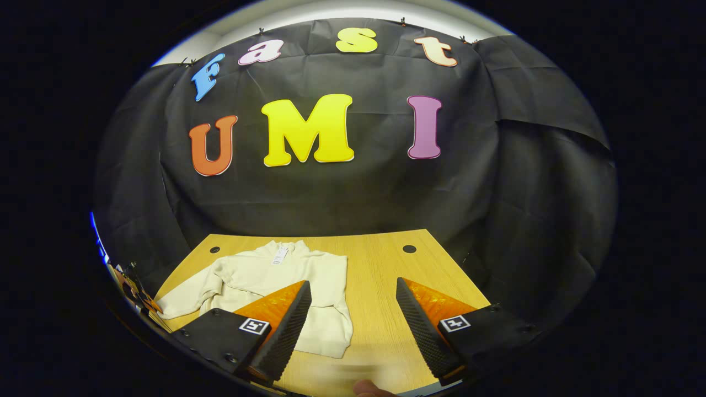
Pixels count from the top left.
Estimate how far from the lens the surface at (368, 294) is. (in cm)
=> 46.5
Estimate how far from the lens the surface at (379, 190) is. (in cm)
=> 75.5
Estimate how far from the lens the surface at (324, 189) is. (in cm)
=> 73.3
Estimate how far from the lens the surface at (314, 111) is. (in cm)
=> 59.9
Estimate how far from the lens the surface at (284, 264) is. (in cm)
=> 58.5
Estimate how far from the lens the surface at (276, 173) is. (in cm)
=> 68.1
